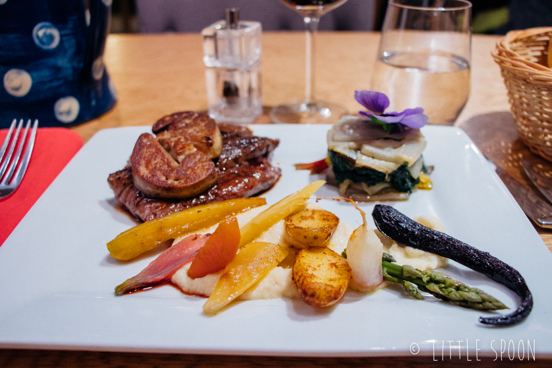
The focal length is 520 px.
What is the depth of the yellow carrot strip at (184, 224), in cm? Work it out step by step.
Edges: (112, 257), (259, 197)
True size ≈ 10.3 cm
Size in the image = sqrt((259 - 112)^2 + (257 - 197)^2) = 159 px
Depth = focal length * true size / size in the image = 520 * 10.3 / 159 = 33.7 cm
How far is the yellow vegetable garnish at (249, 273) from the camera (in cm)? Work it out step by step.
Edges: (202, 308), (280, 246)
True size ≈ 5.8 cm
Size in the image = sqrt((280 - 202)^2 + (308 - 246)^2) = 100 px
Depth = focal length * true size / size in the image = 520 * 5.8 / 100 = 30.2 cm
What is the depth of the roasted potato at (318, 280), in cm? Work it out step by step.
Edges: (321, 246), (321, 307)
True size ≈ 3.4 cm
Size in the image = 307 - 246 = 61 px
Depth = focal length * true size / size in the image = 520 * 3.4 / 61 = 29.0 cm
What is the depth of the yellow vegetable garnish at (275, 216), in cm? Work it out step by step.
Edges: (240, 238), (324, 180)
True size ≈ 6.7 cm
Size in the image = sqrt((324 - 240)^2 + (238 - 180)^2) = 102 px
Depth = focal length * true size / size in the image = 520 * 6.7 / 102 = 34.2 cm
